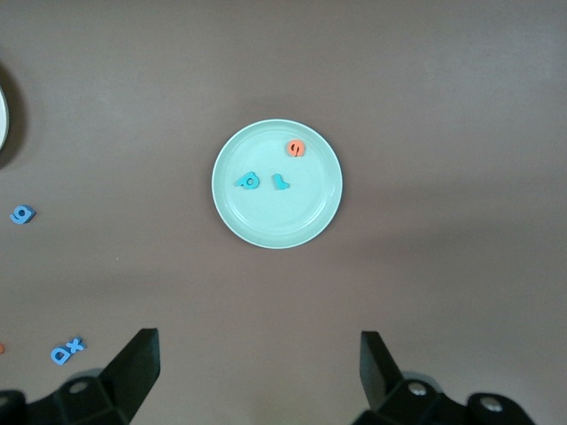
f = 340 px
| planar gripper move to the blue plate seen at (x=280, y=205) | Right: 0.01 metres, up: 0.03 metres |
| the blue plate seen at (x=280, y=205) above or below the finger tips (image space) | Above |
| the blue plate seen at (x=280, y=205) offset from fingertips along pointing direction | 0.39 metres |
